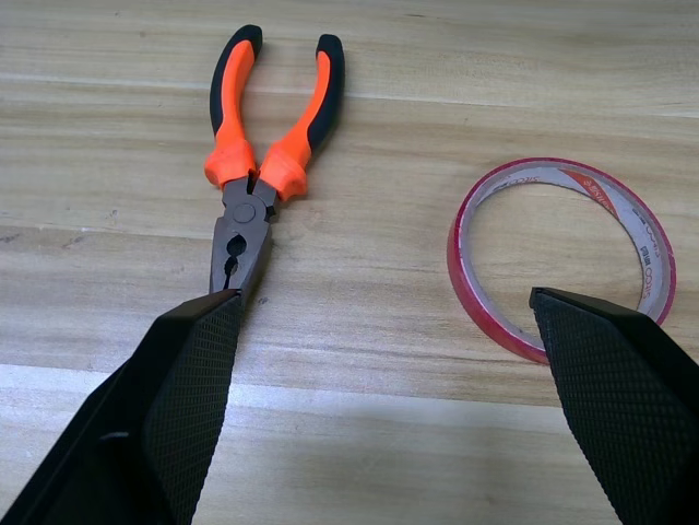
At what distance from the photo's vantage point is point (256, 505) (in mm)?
150

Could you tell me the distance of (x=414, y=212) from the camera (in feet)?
0.632

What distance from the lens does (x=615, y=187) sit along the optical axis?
0.636ft

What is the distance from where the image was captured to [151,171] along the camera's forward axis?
19.8cm

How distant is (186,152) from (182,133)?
0.011 metres

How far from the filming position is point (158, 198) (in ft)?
0.632

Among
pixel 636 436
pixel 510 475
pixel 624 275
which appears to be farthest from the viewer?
pixel 624 275

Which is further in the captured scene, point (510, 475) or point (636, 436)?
point (510, 475)

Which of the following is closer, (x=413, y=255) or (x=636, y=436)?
(x=636, y=436)

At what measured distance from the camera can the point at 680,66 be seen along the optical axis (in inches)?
8.98

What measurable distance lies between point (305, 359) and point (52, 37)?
0.218m

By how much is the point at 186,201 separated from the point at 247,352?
0.245 ft

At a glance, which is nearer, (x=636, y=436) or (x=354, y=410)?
(x=636, y=436)

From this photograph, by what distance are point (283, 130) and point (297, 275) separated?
75 mm

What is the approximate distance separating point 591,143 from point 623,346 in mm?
175

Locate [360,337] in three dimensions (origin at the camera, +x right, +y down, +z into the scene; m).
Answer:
(0.007, 0.029, 0.172)

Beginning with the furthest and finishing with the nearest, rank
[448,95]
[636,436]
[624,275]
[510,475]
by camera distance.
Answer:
1. [448,95]
2. [624,275]
3. [510,475]
4. [636,436]

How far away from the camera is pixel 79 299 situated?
0.176 m

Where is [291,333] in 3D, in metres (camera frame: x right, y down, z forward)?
(-0.021, 0.028, 0.172)

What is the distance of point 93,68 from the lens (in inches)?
8.61

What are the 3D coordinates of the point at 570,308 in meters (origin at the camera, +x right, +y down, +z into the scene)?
(0.046, 0.009, 0.087)

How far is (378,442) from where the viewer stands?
158 mm

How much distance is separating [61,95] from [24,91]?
0.019 metres
